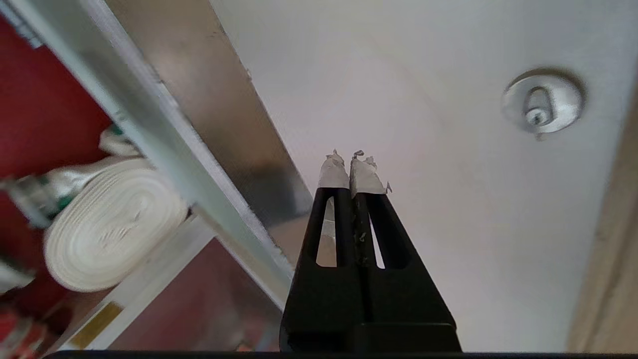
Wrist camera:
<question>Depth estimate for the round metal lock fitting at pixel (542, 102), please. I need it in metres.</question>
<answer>0.245</answer>
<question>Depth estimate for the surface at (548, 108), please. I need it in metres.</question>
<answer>0.246</answer>
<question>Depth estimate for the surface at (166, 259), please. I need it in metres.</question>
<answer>0.693</answer>
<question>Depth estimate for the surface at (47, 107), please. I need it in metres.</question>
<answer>0.616</answer>
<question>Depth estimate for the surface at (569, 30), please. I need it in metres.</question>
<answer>0.211</answer>
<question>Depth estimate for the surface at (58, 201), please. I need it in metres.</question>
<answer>0.583</answer>
